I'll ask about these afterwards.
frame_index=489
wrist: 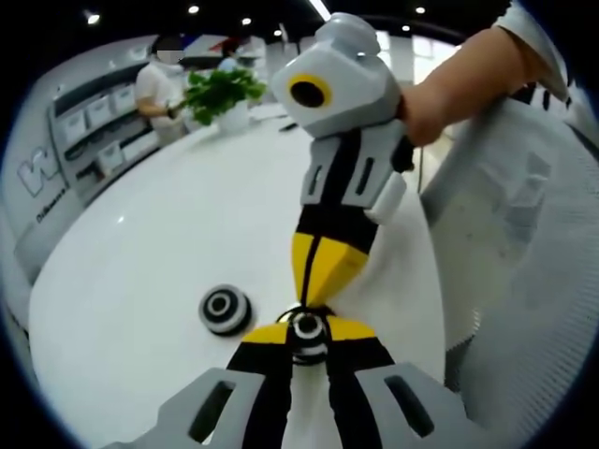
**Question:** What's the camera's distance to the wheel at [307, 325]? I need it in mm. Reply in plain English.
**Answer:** The estimated depth of the wheel at [307, 325] from the camera is 125 mm.

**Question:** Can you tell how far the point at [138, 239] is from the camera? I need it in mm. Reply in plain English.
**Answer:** The point at [138, 239] lies at roughly 243 mm from the camera.

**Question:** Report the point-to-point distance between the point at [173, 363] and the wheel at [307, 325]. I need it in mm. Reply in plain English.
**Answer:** The straight-line distance between the point at [173, 363] and the wheel at [307, 325] is 121 mm.

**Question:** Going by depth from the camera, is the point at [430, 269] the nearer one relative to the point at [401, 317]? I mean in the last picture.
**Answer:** No.

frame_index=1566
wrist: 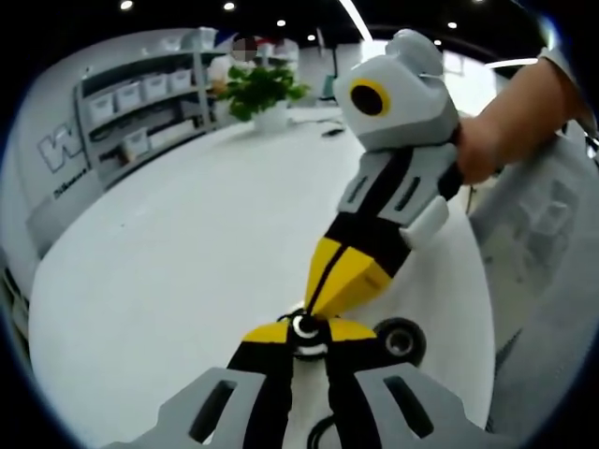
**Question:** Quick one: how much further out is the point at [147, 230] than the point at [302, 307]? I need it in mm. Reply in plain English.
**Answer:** Along the optical axis, the point at [147, 230] is offset behind the point at [302, 307] by 126 mm.

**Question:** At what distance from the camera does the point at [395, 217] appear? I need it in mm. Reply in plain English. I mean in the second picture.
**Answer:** The distance between the lens and the point at [395, 217] is 95 mm.

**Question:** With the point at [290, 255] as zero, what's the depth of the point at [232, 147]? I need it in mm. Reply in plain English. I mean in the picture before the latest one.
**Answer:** The front-to-back separation from the point at [290, 255] back to the point at [232, 147] is 341 mm.

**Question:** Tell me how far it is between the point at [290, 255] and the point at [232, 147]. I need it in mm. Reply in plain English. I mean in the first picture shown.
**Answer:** The straight-line distance between the point at [290, 255] and the point at [232, 147] is 481 mm.

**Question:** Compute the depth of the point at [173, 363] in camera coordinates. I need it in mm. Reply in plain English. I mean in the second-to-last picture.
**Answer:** Relative to the camera, the point at [173, 363] sits at a depth of 110 mm.

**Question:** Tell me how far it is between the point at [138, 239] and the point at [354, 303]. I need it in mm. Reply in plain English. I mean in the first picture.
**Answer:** Measured point to point, the point at [138, 239] and the point at [354, 303] are 328 mm apart.

